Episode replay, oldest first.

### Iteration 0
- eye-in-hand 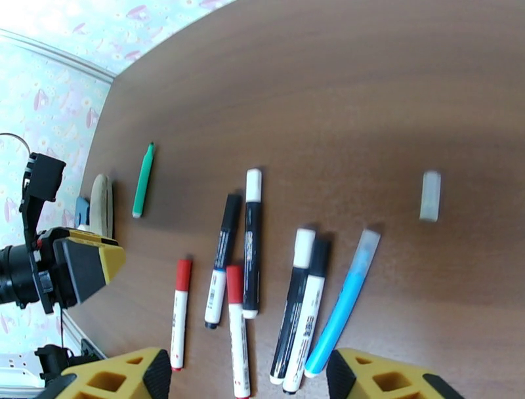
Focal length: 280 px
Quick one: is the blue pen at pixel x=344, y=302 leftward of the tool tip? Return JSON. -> {"result": false}
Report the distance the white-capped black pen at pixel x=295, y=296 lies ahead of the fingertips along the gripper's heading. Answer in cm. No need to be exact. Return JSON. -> {"result_cm": 12}

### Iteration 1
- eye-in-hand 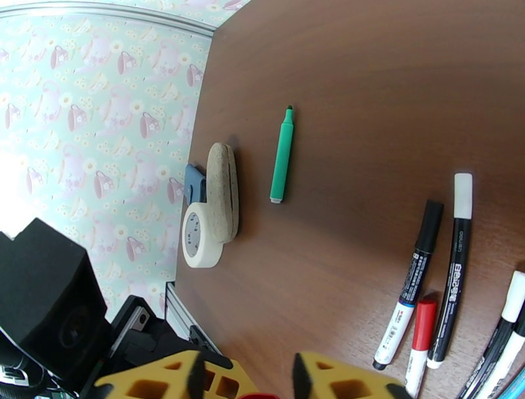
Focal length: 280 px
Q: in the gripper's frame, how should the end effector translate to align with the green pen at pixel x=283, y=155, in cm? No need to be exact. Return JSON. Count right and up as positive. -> {"right_cm": 3, "up_cm": 1}
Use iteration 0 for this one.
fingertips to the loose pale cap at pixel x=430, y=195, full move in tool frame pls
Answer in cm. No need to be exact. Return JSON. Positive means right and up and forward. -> {"right_cm": 13, "up_cm": 2, "forward_cm": 11}

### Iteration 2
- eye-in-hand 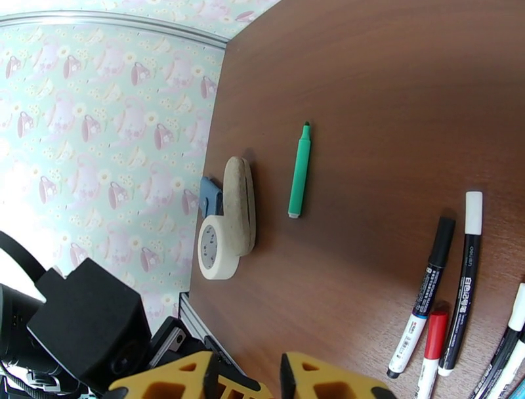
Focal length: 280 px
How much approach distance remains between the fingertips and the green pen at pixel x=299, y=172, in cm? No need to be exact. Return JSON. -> {"result_cm": 26}

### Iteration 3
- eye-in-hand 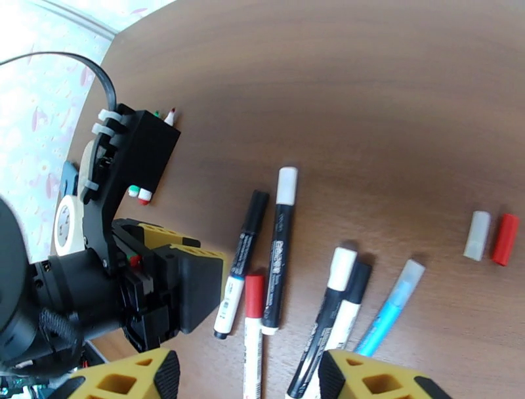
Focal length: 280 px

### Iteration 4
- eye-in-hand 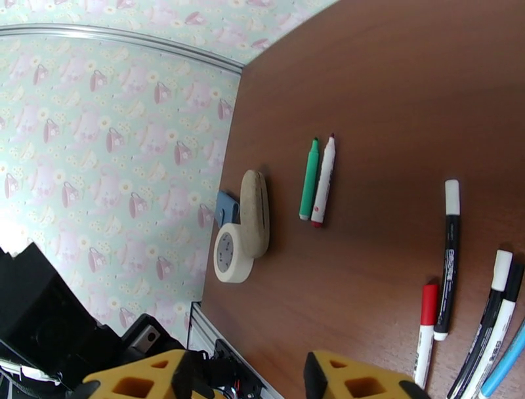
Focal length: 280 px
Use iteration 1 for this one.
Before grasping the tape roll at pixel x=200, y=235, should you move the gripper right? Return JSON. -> {"result": false}
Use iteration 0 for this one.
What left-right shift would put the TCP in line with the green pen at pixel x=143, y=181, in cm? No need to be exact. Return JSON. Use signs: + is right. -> {"right_cm": -18}
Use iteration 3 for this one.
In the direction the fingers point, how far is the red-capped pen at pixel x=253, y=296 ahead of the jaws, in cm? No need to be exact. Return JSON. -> {"result_cm": 12}
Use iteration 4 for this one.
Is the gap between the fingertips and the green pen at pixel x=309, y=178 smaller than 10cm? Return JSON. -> {"result": false}
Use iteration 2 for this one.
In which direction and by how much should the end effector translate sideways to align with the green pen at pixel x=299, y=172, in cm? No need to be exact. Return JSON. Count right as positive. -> {"right_cm": 5}
